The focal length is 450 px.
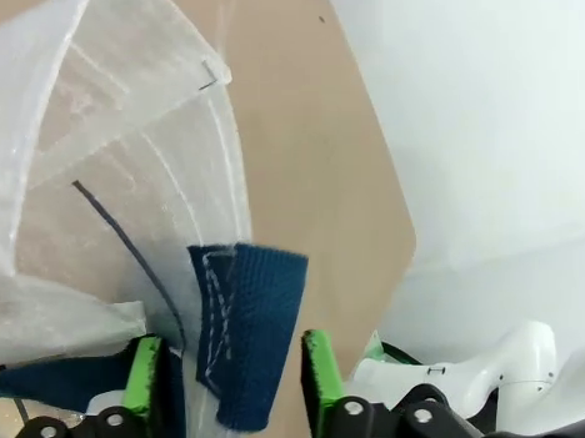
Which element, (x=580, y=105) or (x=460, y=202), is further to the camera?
(x=460, y=202)

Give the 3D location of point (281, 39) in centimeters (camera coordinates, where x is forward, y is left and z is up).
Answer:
(56.3, 1.2, 23.7)

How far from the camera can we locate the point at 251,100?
1.601ft

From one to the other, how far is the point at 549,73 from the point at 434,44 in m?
0.309

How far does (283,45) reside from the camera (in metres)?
0.563

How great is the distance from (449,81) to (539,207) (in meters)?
0.411

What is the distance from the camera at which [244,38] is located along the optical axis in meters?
0.499

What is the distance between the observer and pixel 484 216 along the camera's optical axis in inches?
46.86

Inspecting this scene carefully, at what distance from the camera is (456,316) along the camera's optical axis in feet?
4.372

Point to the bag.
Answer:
(23, 180)

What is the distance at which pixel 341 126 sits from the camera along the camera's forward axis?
2.131 ft

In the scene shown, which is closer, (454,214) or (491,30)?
(491,30)

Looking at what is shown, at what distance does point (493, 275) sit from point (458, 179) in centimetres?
30.1

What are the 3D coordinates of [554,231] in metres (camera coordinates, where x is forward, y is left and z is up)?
(1.087, -0.711, -0.022)

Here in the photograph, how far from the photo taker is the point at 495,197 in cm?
115.5

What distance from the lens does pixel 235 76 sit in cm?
47.3

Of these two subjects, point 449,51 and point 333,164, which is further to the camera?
point 449,51

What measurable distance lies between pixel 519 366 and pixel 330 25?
2.041ft
